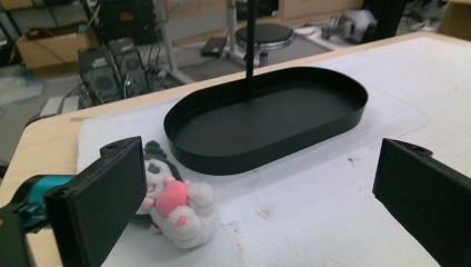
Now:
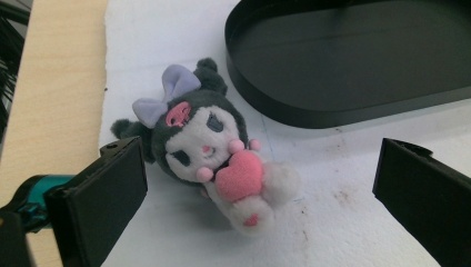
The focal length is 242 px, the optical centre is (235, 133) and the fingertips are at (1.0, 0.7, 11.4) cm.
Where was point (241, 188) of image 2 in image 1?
[171, 200]
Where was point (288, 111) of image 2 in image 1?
[215, 163]
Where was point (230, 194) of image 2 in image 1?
[165, 206]
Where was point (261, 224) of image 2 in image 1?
[188, 222]
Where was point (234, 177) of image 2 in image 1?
[167, 195]
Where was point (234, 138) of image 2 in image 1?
[168, 176]
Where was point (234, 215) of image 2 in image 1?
[169, 222]
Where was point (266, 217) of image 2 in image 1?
[191, 217]
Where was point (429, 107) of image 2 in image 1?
[314, 144]
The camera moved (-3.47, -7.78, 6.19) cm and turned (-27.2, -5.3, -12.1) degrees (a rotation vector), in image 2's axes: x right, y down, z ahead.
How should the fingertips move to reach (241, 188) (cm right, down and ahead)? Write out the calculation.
Same point in image 1: (171, 200)
Lens distortion: small
Corrected for the turn = (171, 200) rotated by (27.2, 5.3, 12.1) degrees = (195, 71)
Disparity in y = 71 - 188 = -117 px
Pixels from centre = 71 - 133 = -62 px
Depth = (focal length * move down - pixels from centre * move ahead) / disparity = (242 * (-7.78) - (-62) * 6.19) / (-117) = (-1882.76 - (-383.78)) / (-117) = -1498.98 / (-117) = 12.8 cm
Right of the camera = (x - centre x) * depth / focal length = (241 - 235) * 12.8 / 242 = 0.3 cm
Down from the camera = (y - centre y) * depth / focal length = (188 - 133) * 12.8 / 242 = 2.9 cm
Offset = (right, down, depth) - fingertips = (0.3, 2.9, 12.8) - (1.0, 0.7, 11.4) = (-0.7, 2.2, 1.4) cm
Between the fingers? no
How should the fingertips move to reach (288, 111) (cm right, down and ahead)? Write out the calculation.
Same point in image 1: (215, 163)
Lens distortion: small
Corrected for the turn = (215, 163) rotated by (27.2, 5.3, 12.1) degrees = (244, 42)
Disparity in y = 42 - 111 = -69 px
Pixels from centre = 42 - 133 = -91 px
Depth = (focal length * move down - pixels from centre * move ahead) / disparity = (242 * (-7.78) - (-91) * 6.19) / (-69) = (-1882.76 - (-563.29)) / (-69) = -1319.47 / (-69) = 19.1 cm
Right of the camera = (x - centre x) * depth / focal length = (288 - 235) * 19.1 / 242 = 4.2 cm
Down from the camera = (y - centre y) * depth / focal length = (111 - 133) * 19.1 / 242 = -1.7 cm
Offset = (right, down, depth) - fingertips = (4.2, -1.7, 19.1) - (1.0, 0.7, 11.4) = (3.2, -2.4, 7.7) cm
Between the fingers? no
